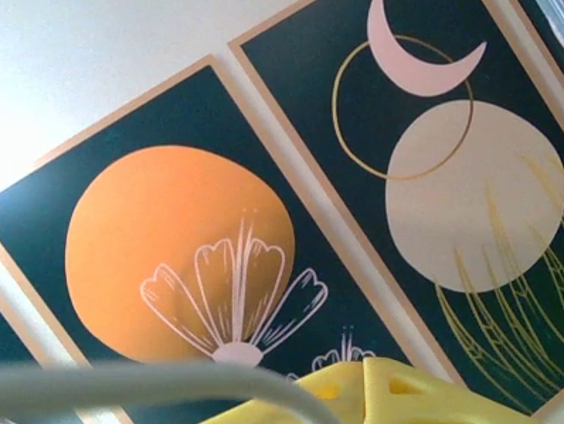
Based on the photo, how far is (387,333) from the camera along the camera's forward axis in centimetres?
70.8

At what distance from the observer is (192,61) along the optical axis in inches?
26.74

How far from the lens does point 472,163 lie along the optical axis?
0.714 metres

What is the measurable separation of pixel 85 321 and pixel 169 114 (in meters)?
0.257

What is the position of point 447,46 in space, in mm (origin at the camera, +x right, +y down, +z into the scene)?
(217, -218, 708)

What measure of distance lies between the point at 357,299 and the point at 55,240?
0.362 metres

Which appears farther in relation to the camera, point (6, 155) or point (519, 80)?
point (519, 80)

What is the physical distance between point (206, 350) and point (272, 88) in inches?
12.85

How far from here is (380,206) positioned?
0.706 m

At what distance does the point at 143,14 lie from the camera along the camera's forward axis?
671 millimetres

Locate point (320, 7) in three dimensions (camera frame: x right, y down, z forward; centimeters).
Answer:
(4.9, -25.7, 69.2)

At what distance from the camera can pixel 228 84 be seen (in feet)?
2.248

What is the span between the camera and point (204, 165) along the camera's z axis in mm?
686

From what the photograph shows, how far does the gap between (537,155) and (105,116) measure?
0.551 m

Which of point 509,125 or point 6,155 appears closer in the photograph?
point 6,155

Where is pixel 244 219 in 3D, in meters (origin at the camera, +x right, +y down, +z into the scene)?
(-0.044, 0.008, 0.691)

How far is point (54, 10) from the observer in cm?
66.0

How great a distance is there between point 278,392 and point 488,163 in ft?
2.292

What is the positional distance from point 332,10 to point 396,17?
8.4cm

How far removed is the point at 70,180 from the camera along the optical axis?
672 millimetres
